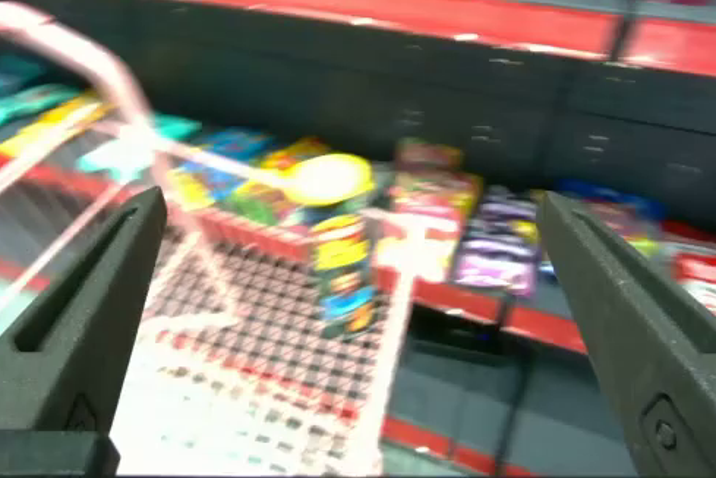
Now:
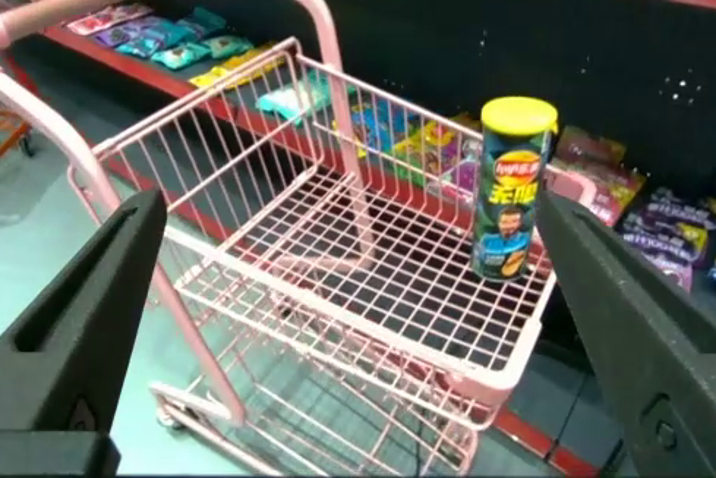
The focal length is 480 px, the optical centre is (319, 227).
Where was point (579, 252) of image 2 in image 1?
on the gripper
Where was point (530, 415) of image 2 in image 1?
[427, 420]
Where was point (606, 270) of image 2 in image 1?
on the gripper
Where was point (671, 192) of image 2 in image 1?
[506, 188]
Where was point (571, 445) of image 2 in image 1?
[467, 439]
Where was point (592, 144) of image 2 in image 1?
[431, 152]
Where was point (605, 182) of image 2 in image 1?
[447, 190]
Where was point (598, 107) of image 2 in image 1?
[428, 118]
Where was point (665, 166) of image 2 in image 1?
[497, 164]
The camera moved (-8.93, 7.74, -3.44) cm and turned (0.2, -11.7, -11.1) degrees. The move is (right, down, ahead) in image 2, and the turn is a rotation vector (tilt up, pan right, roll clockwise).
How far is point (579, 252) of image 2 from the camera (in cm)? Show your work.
In image 1: it moves with the camera, so can't triangulate
Depth by eye ≈ 10.6 cm
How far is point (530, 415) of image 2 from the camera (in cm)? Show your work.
In image 1: (427, 420)
Lens distortion: small
Corrected for the turn = (427, 420) rotated by (-0.2, 11.7, 11.1) degrees = (493, 462)
Disparity in y = 462 − 415 = 47 px
Pixels from centre = 462 − 227 = 235 px
Depth = (focal length × move down − pixels from centre × move ahead) / disparity = (480 × 7.74 − 235 × (-3.44)) / 47 = (3715.2 − (-808.4)) / 47 = 4523.6 / 47 = 96.2 cm
